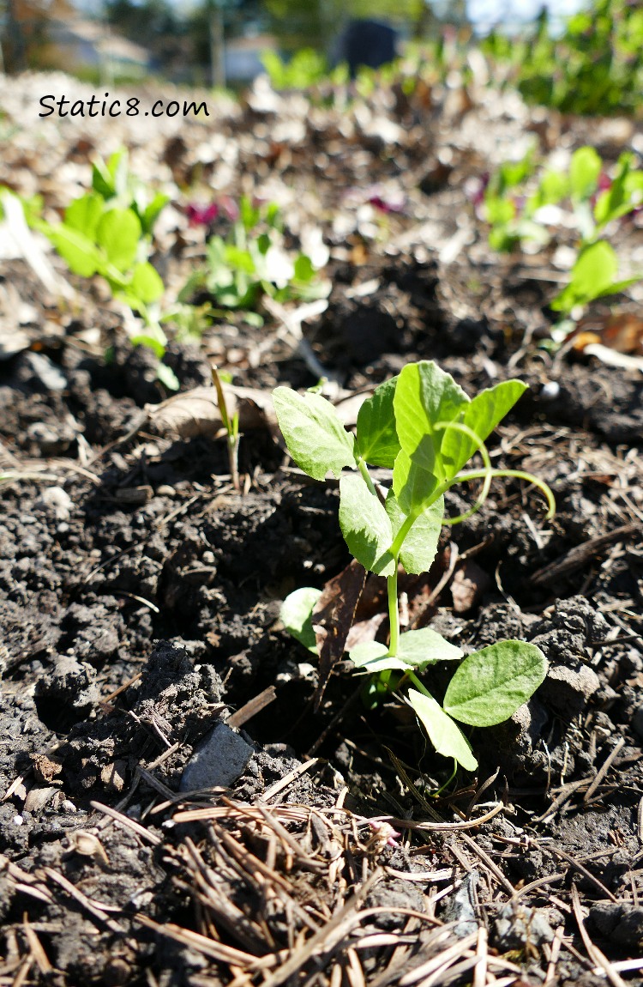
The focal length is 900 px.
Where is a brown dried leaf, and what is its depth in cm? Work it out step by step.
Position in the image: (336, 620)
Opposite edges: (315, 706), (354, 559)
Size in the image = √((354 − 315)² + (706 − 559)²) = 152 px
True size ≈ 4.1 cm
Depth = focal length × true size ÷ size in the image = 900 × 4.1 ÷ 152 = 24.3 cm
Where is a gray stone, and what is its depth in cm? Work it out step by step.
Position in the image: (217, 761)
Opposite edges: (182, 790), (243, 738)
Size in the image = √((243 − 182)² + (790 − 738)²) = 80 px
True size ≈ 1.9 cm
Depth = focal length × true size ÷ size in the image = 900 × 1.9 ÷ 80 = 21.4 cm
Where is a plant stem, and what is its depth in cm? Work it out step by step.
Position in the image: (229, 430)
Opposite edges: (216, 367), (240, 492)
Size in the image = √((240 − 216)² + (492 − 367)²) = 127 px
True size ≈ 3.8 cm
Depth = focal length × true size ÷ size in the image = 900 × 3.8 ÷ 127 = 26.9 cm
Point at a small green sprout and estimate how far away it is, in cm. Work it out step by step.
Position in the image: (409, 532)
Opposite edges: (380, 387), (468, 769)
Size in the image = √((468 − 380)² + (769 − 387)²) = 392 px
True size ≈ 9.3 cm
Depth = focal length × true size ÷ size in the image = 900 × 9.3 ÷ 392 = 21.4 cm
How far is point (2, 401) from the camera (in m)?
0.344
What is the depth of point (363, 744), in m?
0.243
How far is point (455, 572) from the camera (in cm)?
26.5
